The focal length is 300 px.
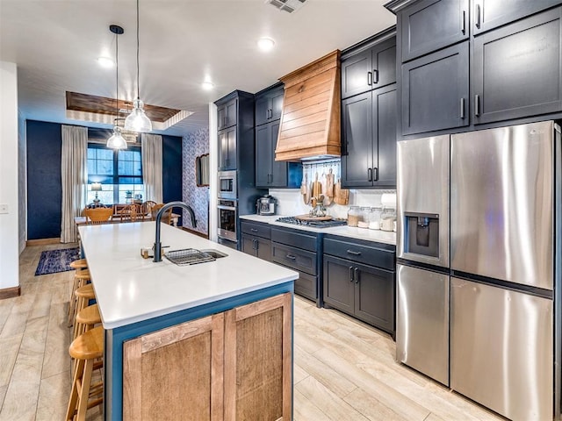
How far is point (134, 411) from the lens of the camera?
1.09 meters

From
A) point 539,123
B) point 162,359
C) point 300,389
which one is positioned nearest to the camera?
point 162,359

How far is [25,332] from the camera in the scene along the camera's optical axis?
2734mm

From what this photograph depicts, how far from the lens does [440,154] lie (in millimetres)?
1951

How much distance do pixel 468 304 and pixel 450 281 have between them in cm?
16

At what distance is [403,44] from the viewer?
7.26ft

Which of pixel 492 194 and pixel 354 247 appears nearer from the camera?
pixel 492 194

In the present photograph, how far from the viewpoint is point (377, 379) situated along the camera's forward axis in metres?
2.10

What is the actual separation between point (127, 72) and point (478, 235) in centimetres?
405

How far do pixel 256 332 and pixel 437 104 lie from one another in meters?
1.83

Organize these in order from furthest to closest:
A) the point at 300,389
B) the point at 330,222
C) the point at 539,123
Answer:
the point at 330,222
the point at 300,389
the point at 539,123

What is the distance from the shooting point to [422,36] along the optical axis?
2100 millimetres

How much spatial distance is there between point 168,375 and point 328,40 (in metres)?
3.07

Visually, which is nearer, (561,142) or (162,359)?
(162,359)

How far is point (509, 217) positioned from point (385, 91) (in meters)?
1.68

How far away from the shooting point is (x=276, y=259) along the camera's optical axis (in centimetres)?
382

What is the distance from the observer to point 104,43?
296cm

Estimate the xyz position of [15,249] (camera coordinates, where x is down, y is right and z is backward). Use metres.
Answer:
(0.47, -3.23, -3.65)

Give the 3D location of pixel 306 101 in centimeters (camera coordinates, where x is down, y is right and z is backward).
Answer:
(-130, 31, -358)

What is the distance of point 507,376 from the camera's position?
1.68 m

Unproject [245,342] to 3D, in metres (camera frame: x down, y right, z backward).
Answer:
(0.61, -0.16, -1.39)

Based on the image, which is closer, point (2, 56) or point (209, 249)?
point (209, 249)

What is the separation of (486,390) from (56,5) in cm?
405
